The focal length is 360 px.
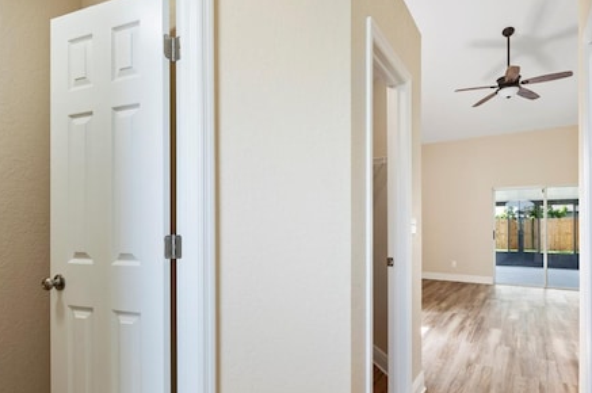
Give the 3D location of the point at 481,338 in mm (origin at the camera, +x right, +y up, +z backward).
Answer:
(1919, -1469, -3597)

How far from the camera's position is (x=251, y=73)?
1416mm

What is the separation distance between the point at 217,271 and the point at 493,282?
7.11 m

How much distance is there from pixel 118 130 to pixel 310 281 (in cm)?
94

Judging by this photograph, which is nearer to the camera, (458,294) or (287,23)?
(287,23)

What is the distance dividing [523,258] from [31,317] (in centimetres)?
807

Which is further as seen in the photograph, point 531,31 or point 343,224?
point 531,31

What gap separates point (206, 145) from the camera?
1.31m

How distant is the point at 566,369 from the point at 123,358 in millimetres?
3240

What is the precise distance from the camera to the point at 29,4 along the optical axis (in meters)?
1.89

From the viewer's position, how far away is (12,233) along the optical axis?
1732 millimetres

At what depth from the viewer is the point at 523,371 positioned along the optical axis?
2722 mm

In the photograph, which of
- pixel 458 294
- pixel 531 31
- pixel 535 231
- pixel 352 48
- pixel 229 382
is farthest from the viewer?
pixel 535 231

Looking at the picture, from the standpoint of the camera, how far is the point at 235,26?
1.41 m

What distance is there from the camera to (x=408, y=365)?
219 centimetres

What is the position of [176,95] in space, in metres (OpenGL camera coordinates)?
(-0.43, 0.36, -1.37)

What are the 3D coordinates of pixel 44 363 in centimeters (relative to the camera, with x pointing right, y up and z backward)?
(-125, -84, -178)

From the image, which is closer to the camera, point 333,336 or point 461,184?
point 333,336

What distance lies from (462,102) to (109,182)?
5.21 metres

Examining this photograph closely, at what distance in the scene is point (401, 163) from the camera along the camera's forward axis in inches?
91.4

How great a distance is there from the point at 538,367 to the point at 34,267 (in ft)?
11.7

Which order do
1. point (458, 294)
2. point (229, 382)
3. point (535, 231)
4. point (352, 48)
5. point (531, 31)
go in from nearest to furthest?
point (229, 382), point (352, 48), point (531, 31), point (458, 294), point (535, 231)

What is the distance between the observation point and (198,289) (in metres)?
1.26
